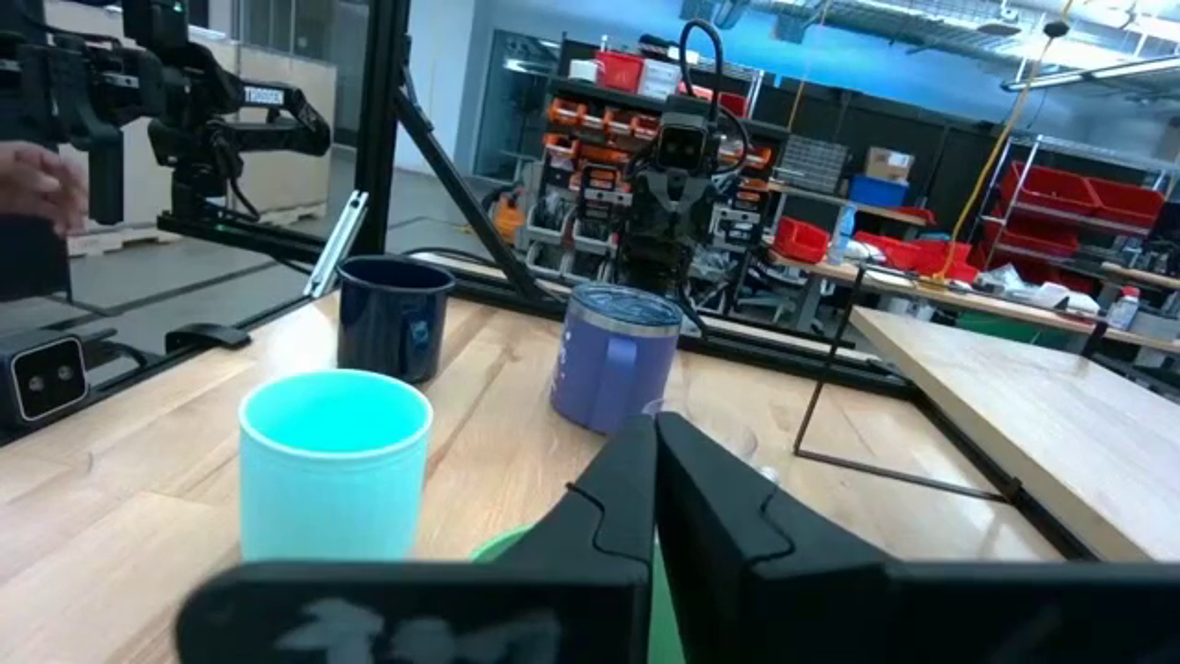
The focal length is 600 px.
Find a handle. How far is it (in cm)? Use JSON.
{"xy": [616, 379], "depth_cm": 46.2}
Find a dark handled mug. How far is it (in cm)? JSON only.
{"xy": [375, 320], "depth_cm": 47.9}
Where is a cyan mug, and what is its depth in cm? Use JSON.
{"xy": [325, 463], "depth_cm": 24.7}
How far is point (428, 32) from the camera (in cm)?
476.5
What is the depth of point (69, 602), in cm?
25.8
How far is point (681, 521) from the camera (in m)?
0.08
